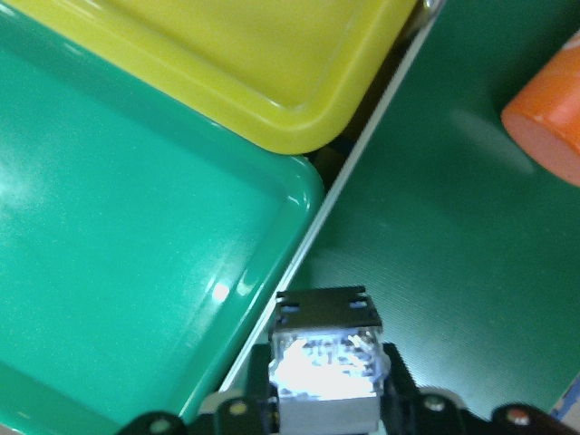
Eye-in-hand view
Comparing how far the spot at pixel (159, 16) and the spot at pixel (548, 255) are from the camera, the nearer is the spot at pixel (548, 255).
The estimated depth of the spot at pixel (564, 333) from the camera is 205 mm.
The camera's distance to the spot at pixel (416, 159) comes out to 190 mm.
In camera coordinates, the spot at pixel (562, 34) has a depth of 181 mm.
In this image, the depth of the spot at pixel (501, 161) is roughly 190 mm.
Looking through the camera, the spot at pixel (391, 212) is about 195 mm away.
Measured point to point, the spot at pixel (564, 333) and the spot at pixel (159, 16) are 272 mm apart.
